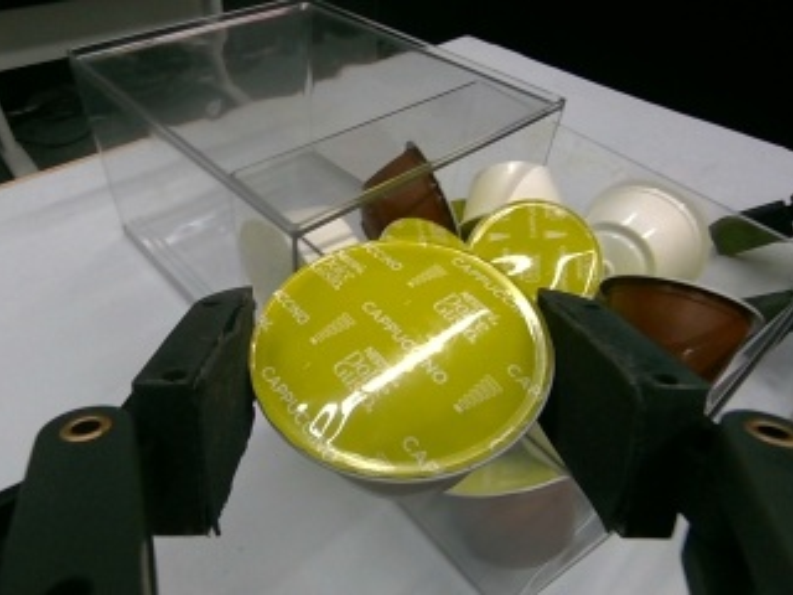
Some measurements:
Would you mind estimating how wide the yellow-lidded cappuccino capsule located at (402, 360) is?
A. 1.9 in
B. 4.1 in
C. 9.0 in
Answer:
A. 1.9 in
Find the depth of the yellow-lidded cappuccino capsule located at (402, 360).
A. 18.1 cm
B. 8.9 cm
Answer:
B. 8.9 cm
